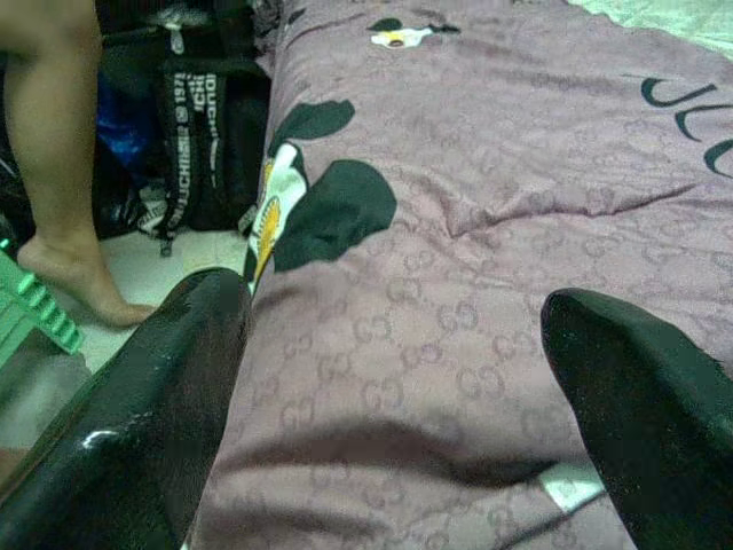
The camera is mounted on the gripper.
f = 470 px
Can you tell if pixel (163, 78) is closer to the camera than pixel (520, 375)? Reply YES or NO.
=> NO
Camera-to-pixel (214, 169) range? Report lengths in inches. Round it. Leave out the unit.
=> 39
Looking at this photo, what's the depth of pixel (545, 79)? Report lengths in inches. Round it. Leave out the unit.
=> 17
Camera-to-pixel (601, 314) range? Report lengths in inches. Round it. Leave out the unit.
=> 3
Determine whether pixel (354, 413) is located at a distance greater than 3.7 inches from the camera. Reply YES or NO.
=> YES
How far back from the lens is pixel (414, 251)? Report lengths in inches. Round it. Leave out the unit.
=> 10
